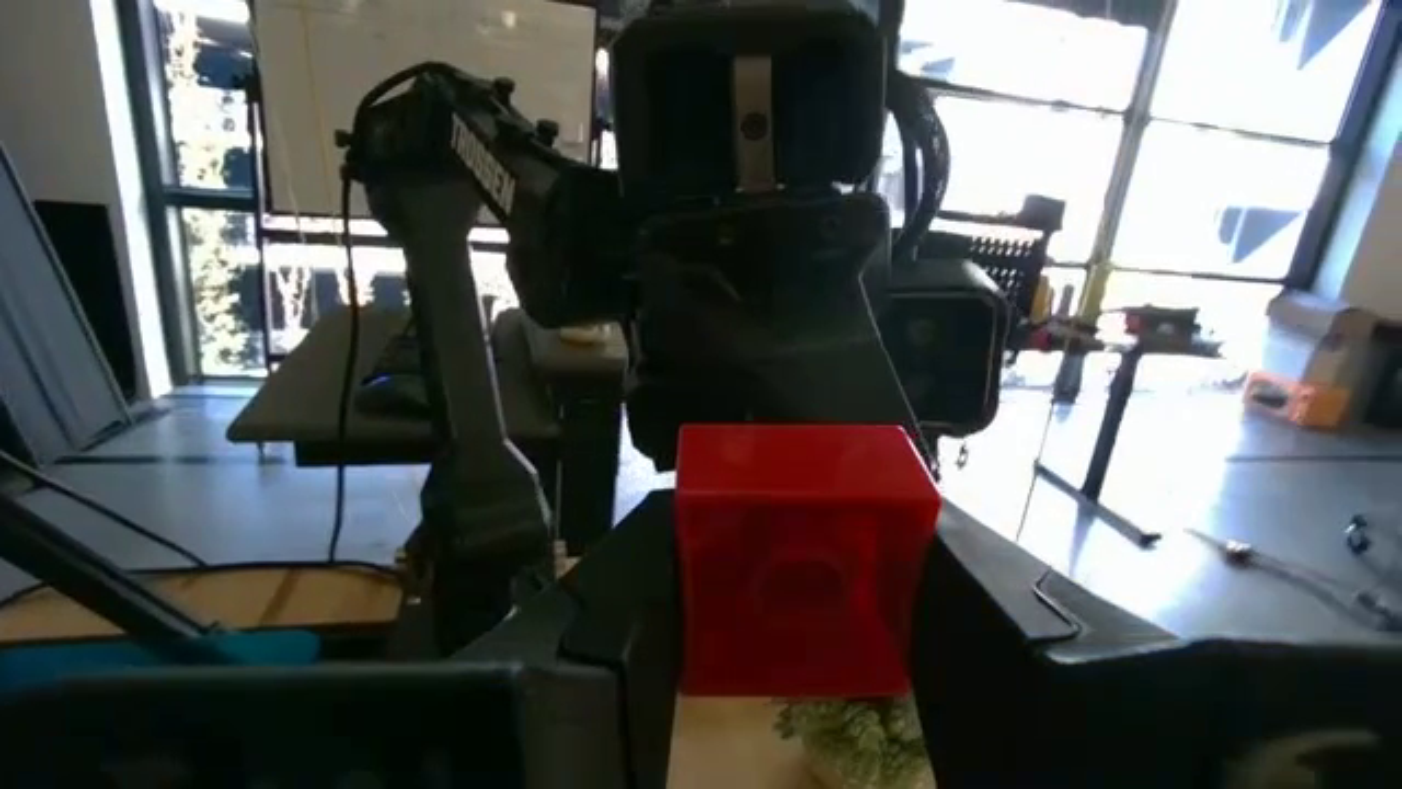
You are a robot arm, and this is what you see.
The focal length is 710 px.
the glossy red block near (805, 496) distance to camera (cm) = 8.4
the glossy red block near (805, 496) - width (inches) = 1.2
